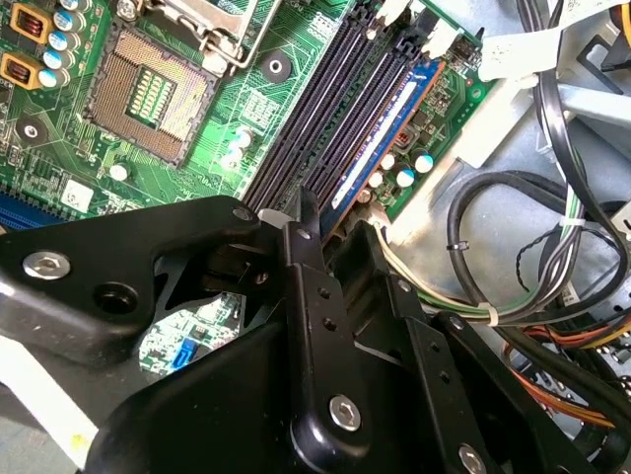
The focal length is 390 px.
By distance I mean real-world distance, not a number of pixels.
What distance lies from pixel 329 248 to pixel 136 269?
111 millimetres

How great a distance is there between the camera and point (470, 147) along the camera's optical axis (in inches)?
6.95

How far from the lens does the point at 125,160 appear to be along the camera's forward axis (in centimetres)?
16.8

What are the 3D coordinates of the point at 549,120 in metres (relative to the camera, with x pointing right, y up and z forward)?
(0.080, 0.039, 0.132)

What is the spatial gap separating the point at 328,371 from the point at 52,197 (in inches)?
6.55

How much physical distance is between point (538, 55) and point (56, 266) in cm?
14.6

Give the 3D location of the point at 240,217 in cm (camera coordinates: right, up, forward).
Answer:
(-2.0, 0.5, 10.6)

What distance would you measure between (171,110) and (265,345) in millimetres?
119

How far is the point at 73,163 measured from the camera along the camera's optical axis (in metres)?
0.168

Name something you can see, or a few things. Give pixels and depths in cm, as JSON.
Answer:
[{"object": "ram", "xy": [386, 138], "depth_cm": 13.9}, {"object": "motherboard", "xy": [247, 110], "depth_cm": 16.0}]

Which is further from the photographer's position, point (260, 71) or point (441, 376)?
point (260, 71)

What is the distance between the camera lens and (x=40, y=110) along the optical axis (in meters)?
0.157

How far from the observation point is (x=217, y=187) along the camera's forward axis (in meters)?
0.176

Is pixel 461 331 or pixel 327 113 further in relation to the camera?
pixel 327 113

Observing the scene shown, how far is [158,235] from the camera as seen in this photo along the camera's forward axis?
0.084 meters

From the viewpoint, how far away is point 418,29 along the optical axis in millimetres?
133

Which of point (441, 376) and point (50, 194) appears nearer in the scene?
point (441, 376)

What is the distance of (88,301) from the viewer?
0.063m
